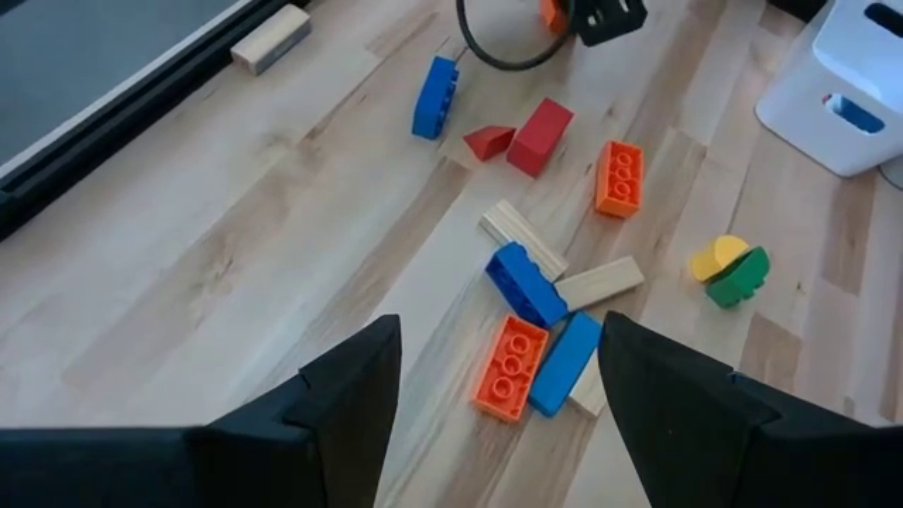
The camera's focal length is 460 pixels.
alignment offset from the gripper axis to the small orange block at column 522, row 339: Right: 3.6 centimetres and down: 10.7 centimetres.
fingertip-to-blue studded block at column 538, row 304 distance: 21.6 centimetres.
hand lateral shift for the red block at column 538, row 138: Right: 5.8 centimetres.
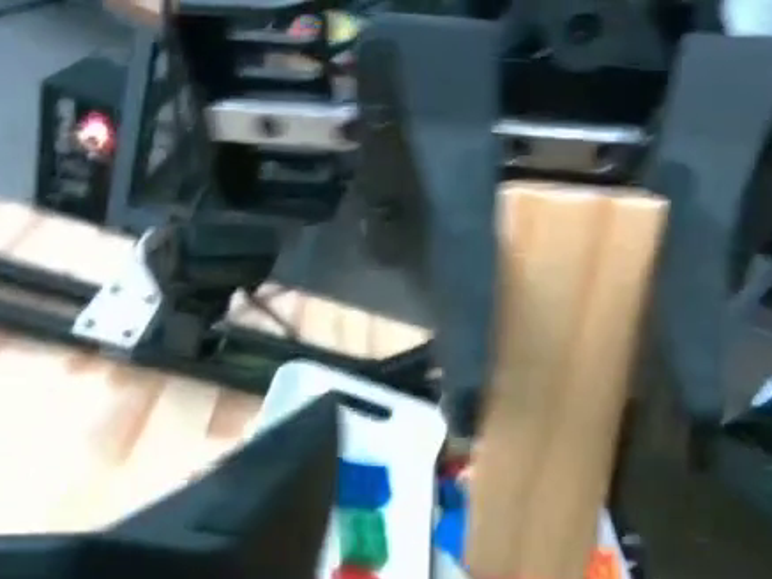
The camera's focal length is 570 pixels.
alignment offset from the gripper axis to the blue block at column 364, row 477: Left: 5.5 centimetres and down: 22.0 centimetres.
